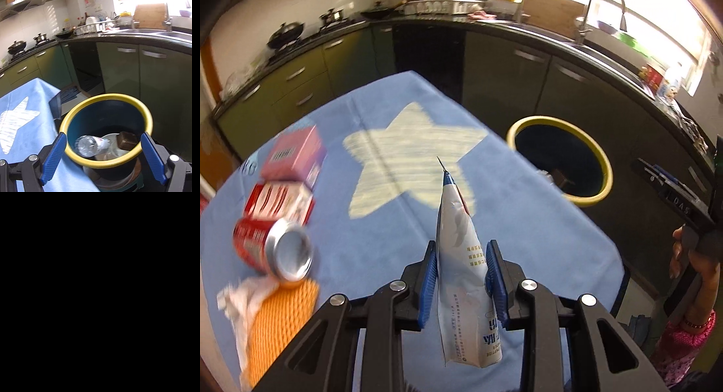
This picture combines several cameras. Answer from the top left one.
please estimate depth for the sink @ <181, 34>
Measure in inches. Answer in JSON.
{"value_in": 22.9}

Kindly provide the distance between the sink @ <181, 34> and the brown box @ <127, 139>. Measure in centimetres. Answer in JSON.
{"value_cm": 79.3}

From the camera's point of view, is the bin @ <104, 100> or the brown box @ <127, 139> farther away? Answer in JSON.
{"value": "bin"}

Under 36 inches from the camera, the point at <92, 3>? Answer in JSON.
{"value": false}

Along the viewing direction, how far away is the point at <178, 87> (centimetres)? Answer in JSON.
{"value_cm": 45.6}

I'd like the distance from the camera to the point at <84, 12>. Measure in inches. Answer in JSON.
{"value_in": 59.9}

